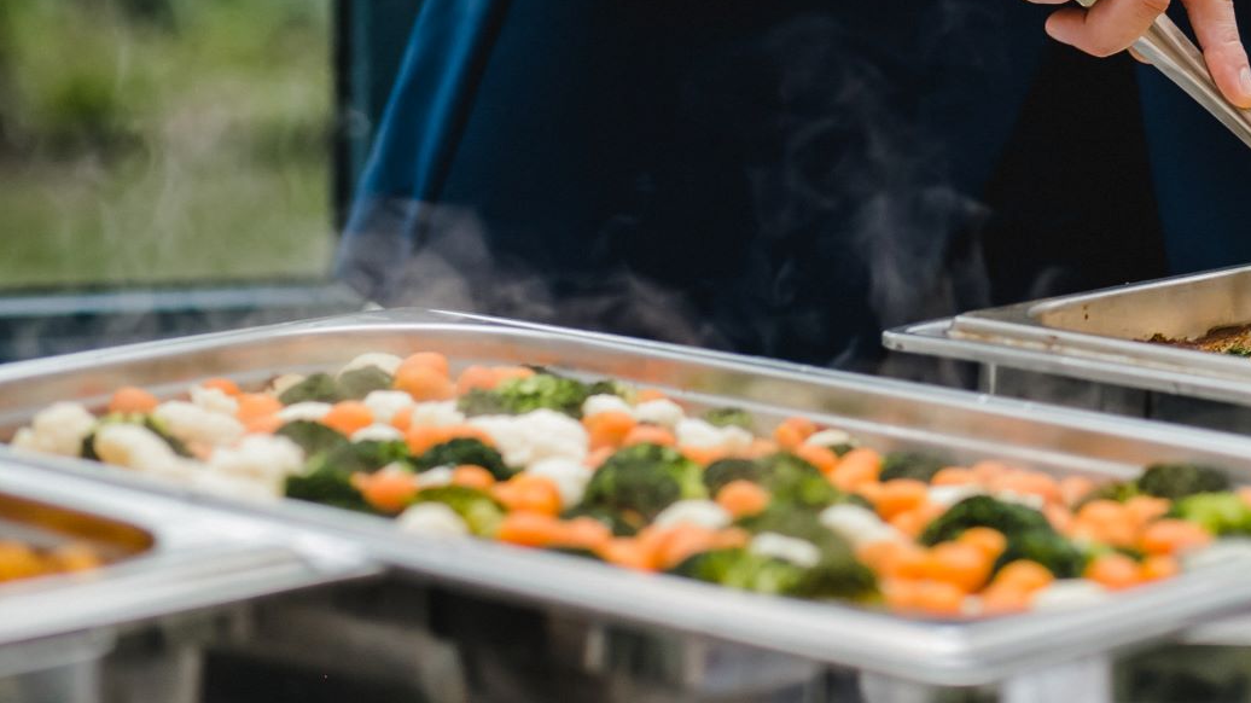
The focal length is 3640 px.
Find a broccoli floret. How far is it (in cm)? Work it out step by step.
Position in the image: (781, 574)
Opposite edges: (676, 564), (873, 584)
Size in pixels = sqrt((873 - 676)^2 + (584 - 564)^2) = 198 px
True size ≈ 6.0 cm
Distance = focal length * true size / size in pixels = 3640 * 6.0 / 198 = 110.3 cm
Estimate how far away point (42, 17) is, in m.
2.23
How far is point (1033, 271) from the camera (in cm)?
167.3
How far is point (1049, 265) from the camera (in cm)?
167.4
